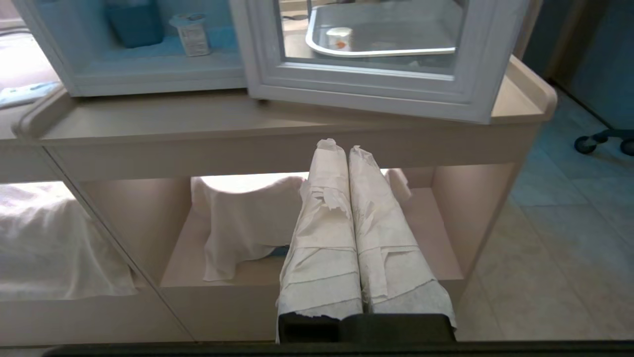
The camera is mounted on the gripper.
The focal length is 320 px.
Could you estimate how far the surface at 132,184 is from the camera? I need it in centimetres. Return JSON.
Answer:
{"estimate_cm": 78.0}
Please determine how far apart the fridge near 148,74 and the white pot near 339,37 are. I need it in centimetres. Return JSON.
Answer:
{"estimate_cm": 35.2}
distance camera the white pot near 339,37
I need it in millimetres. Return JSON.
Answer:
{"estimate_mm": 618}
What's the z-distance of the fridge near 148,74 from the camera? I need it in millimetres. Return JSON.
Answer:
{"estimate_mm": 574}
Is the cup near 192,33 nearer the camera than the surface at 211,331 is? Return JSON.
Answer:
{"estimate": true}
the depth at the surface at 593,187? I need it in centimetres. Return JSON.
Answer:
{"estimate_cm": 152.4}
